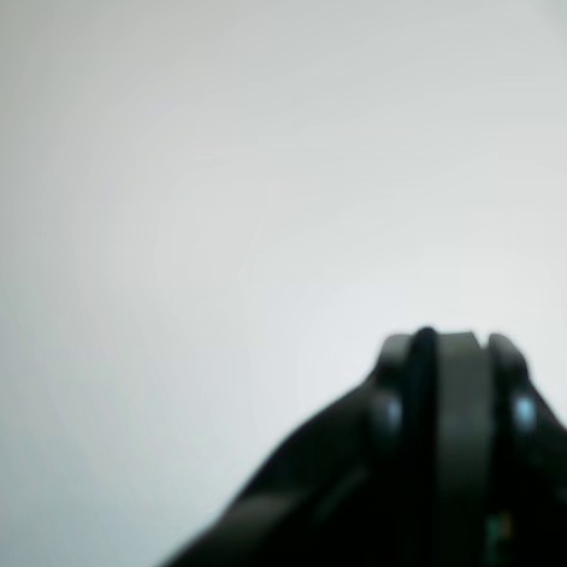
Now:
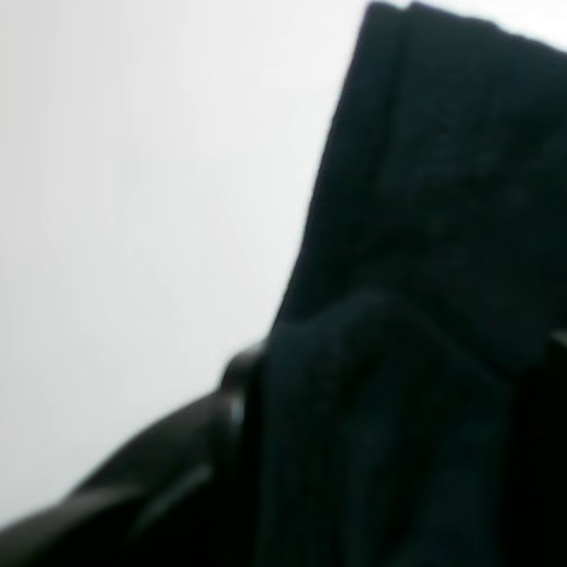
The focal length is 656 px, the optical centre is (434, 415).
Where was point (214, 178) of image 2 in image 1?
out of view
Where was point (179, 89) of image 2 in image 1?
out of view
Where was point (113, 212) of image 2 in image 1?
out of view
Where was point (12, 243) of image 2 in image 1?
out of view
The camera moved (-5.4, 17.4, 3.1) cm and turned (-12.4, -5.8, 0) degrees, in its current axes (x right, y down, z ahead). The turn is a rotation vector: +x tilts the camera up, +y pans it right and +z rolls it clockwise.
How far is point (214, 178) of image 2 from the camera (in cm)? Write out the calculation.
In image 1: out of view, so can't triangulate
Depth by eye ≈ 14.1 cm
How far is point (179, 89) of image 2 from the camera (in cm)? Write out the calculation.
In image 1: out of view, so can't triangulate
Depth by eye ≈ 14.3 cm
